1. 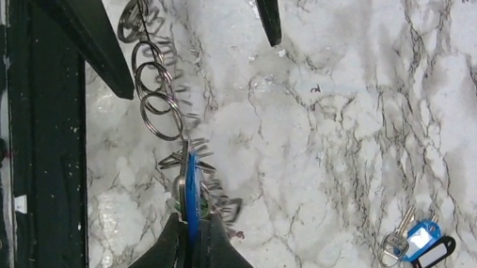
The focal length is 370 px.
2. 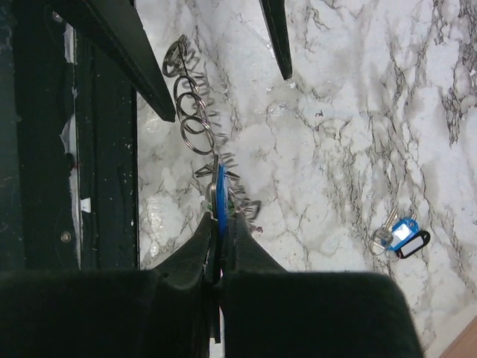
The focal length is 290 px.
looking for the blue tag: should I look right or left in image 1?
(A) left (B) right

B

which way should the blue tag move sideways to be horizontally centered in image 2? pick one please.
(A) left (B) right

A

